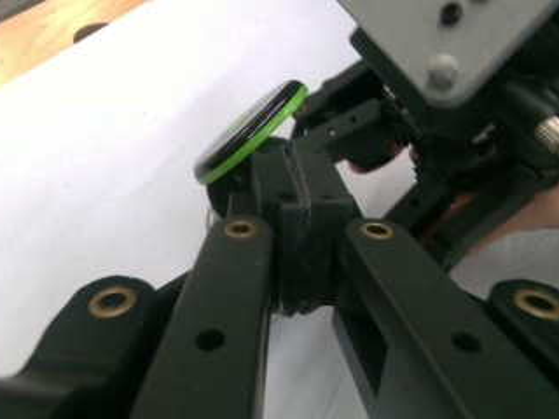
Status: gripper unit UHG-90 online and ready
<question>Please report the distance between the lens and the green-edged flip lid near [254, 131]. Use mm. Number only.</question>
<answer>123</answer>
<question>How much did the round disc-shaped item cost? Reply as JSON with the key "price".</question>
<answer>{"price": "can't tell from the photo"}</answer>
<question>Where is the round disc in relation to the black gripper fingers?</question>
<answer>The round disc is at the tips of the gripper fingers, tilted up above them.</answer>
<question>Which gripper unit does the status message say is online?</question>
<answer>The status message says unit UHG-90 is online.</answer>
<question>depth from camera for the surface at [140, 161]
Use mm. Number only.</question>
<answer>245</answer>
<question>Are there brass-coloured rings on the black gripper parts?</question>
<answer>Yes, there are.</answer>
